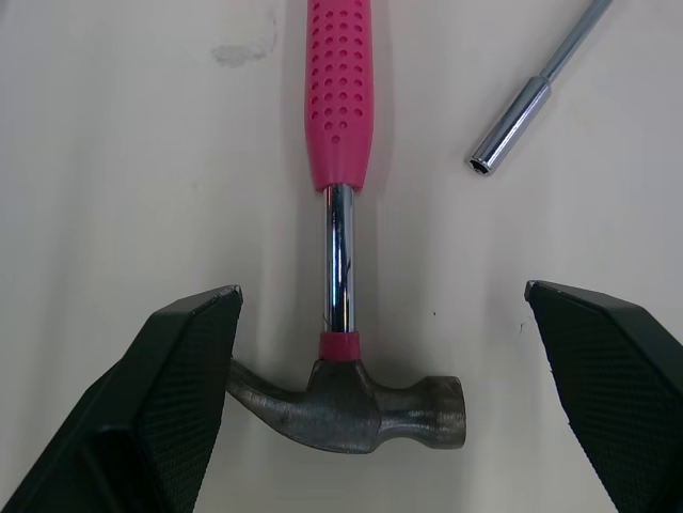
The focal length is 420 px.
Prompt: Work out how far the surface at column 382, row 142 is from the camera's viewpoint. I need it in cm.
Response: About 13.9 centimeters.

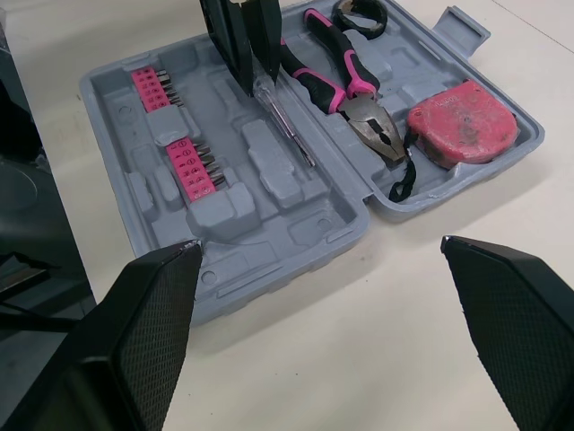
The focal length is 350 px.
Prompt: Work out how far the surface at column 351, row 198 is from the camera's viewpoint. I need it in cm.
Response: About 19.6 centimeters.

